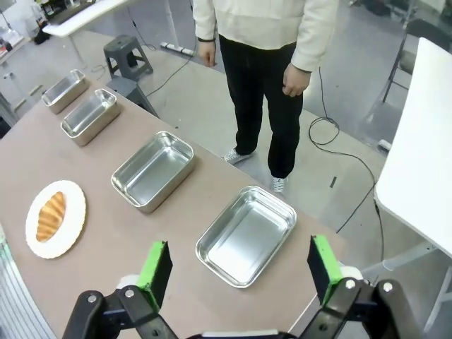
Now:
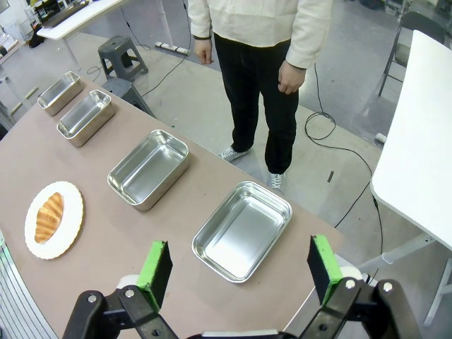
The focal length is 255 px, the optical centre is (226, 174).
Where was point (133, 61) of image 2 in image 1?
[138, 61]
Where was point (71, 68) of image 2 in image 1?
[76, 66]
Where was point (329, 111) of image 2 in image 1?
[333, 116]
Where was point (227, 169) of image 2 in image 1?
[232, 173]
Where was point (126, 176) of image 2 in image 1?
[129, 177]
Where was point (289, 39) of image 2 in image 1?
[294, 42]
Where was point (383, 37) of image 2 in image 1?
[388, 43]
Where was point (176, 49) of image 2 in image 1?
[182, 50]
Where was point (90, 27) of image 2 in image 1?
[96, 26]
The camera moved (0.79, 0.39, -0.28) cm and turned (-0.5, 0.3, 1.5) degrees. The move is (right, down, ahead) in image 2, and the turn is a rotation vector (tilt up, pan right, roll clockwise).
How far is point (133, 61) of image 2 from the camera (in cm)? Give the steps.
Same point in image 1: (138, 61)
Lens distortion: too large to triangulate
Depth ≈ 240.8 cm
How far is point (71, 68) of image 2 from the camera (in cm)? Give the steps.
Same point in image 1: (76, 66)
Lens distortion: too large to triangulate
Depth ≈ 256.4 cm
